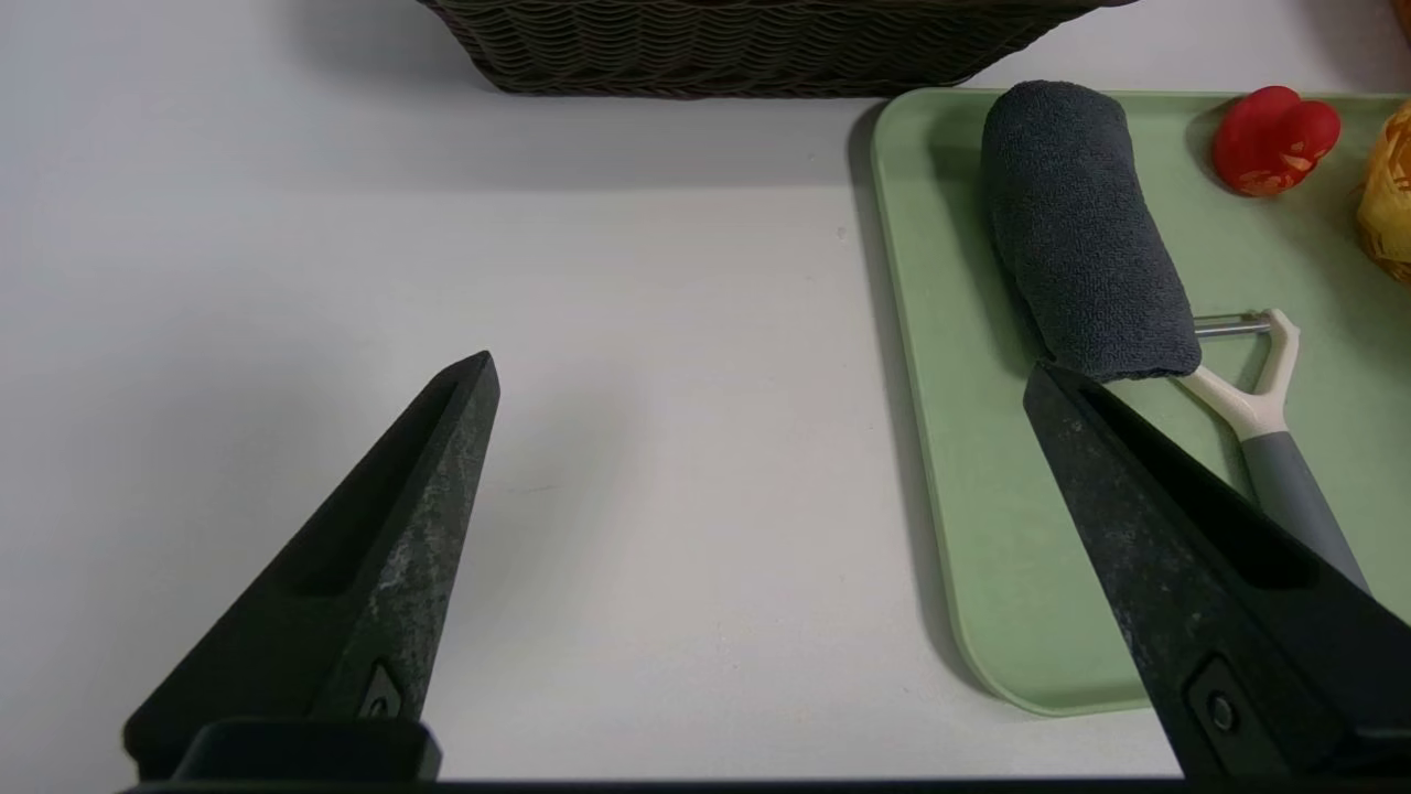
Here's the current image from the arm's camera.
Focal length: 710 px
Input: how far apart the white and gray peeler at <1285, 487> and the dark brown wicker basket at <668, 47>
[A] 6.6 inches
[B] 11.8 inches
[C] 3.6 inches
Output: B
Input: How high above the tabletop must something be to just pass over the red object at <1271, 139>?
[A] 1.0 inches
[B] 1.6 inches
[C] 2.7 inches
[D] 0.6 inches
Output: B
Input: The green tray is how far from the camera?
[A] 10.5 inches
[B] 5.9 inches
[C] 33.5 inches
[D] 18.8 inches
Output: A
